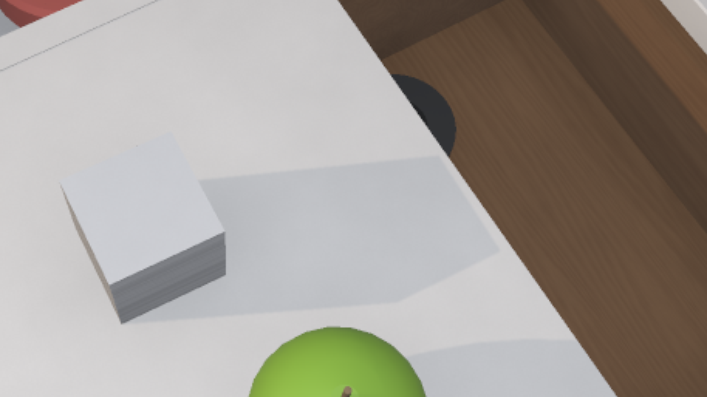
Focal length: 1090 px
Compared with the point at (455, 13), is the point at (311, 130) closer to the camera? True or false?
true
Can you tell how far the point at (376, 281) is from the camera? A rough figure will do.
41 cm
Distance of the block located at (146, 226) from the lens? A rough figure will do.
37 cm
